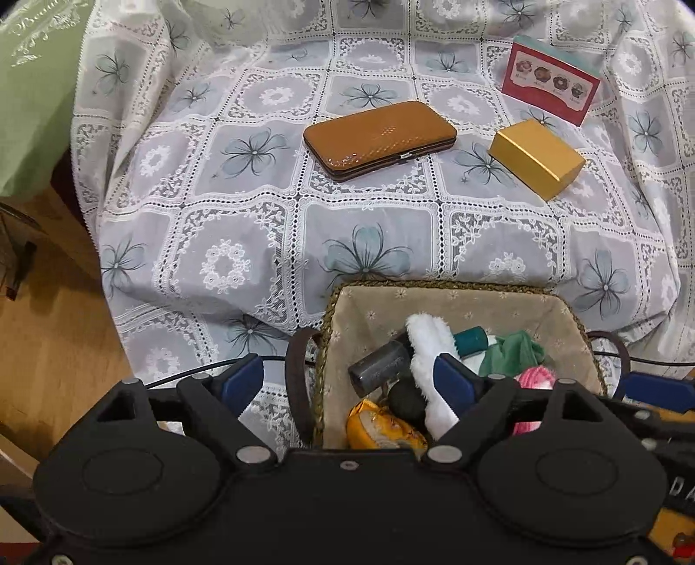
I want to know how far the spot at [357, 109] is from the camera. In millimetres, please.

It's roughly 349 millimeters from the lens.

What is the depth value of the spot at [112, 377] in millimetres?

It's roughly 736 millimeters from the lens.

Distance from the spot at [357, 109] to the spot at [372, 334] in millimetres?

About 261 millimeters apart.

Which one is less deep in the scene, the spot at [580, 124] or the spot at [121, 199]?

The spot at [121, 199] is the nearer one.

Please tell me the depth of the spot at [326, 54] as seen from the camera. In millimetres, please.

Approximately 425 millimeters.

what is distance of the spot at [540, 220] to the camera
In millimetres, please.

Somewhere near 258 millimeters.

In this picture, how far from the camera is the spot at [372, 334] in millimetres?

Somewhere near 289 millimeters.

